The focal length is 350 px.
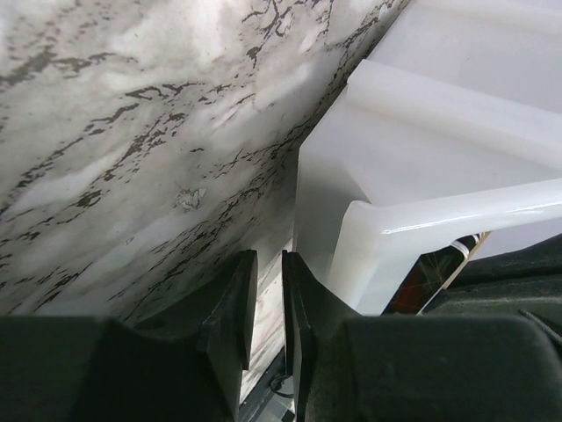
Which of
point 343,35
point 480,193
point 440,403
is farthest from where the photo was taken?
point 343,35

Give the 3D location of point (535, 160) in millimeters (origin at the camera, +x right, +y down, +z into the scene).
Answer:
(73, -16, 99)

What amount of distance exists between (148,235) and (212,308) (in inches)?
1.00

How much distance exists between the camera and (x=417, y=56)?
12.9cm

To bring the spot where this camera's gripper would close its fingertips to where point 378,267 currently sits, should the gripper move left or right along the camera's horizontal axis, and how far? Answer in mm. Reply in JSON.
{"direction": "right", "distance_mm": 33}

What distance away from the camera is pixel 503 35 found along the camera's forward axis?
0.14 metres

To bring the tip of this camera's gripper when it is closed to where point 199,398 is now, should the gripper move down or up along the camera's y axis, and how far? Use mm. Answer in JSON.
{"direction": "down", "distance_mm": 17}

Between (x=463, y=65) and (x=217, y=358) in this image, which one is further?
(x=463, y=65)

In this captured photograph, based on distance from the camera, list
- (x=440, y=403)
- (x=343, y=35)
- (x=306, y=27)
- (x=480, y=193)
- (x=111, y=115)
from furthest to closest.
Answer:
(x=343, y=35) → (x=306, y=27) → (x=480, y=193) → (x=111, y=115) → (x=440, y=403)

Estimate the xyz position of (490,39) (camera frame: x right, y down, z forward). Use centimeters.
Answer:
(8.2, -7.0, 13.5)

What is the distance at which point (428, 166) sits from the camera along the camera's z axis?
0.10 metres

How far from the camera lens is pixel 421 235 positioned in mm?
85

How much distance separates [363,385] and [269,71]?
0.296 feet

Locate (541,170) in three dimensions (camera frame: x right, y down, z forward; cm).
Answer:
(7.3, -1.3, 9.7)

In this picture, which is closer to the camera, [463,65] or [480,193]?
[480,193]

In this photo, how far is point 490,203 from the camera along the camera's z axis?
83 mm

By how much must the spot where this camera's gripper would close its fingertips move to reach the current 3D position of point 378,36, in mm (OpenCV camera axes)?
(51, -104, 13)

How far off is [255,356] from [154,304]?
0.18 m

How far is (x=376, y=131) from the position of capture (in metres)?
0.11

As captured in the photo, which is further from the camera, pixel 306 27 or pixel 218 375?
pixel 306 27

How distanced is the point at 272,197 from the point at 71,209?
89mm

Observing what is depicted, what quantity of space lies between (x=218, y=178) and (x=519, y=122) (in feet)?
0.30

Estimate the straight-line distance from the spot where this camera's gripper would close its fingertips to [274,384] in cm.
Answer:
32.9

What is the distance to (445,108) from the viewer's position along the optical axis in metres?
0.11

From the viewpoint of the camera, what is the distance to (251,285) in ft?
0.46

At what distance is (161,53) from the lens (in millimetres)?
66

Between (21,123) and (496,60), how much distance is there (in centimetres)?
14.6
